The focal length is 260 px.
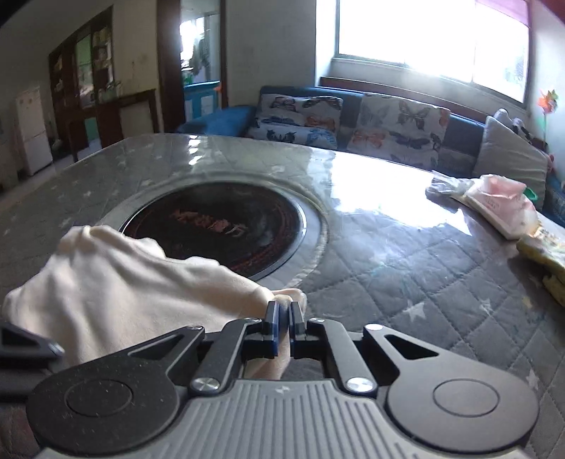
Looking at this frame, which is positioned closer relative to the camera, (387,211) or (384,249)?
(384,249)

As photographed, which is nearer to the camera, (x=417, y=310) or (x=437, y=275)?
(x=417, y=310)

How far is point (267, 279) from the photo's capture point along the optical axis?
241 mm

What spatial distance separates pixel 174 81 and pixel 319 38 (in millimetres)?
1592

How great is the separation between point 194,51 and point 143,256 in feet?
14.185

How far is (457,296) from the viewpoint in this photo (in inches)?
8.35

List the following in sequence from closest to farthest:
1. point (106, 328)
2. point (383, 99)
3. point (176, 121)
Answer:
1. point (106, 328)
2. point (383, 99)
3. point (176, 121)

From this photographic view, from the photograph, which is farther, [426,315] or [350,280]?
[350,280]

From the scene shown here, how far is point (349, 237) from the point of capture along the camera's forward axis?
0.289 metres

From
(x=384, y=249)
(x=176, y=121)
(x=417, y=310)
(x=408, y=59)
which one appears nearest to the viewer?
(x=417, y=310)

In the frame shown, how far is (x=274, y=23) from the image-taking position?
1499 millimetres

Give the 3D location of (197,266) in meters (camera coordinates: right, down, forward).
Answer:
(-0.073, 0.018, 0.216)

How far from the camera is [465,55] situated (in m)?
1.548

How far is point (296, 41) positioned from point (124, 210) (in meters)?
1.961

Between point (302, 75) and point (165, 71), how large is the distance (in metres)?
1.487

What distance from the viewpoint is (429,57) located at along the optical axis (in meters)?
1.741

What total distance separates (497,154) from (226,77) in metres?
2.192

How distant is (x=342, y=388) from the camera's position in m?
0.056

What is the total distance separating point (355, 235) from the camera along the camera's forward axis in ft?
0.954

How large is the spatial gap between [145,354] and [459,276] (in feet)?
0.936

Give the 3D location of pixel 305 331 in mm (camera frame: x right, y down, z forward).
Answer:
(9, 35, 101)

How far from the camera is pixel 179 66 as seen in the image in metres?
2.185

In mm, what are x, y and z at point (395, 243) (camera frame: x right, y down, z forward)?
(129, -2, 280)
